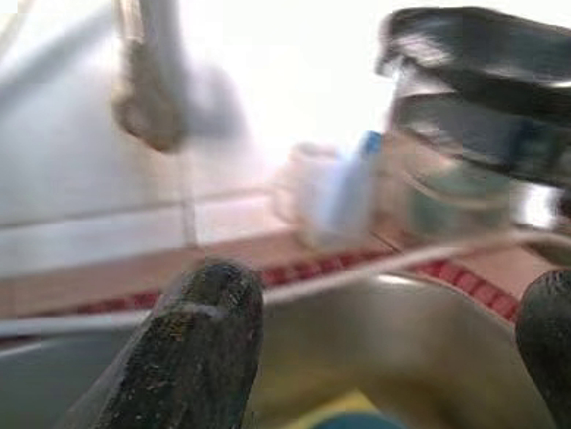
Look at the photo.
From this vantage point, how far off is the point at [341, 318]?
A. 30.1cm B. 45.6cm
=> B. 45.6cm
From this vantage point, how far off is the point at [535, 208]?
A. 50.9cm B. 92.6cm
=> A. 50.9cm
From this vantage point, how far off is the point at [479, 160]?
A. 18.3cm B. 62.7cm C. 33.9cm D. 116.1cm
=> A. 18.3cm
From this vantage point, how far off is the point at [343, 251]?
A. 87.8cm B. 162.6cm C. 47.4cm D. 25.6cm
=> C. 47.4cm
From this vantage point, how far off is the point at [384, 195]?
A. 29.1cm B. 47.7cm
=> B. 47.7cm
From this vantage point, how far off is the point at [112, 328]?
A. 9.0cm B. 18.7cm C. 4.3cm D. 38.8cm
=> D. 38.8cm
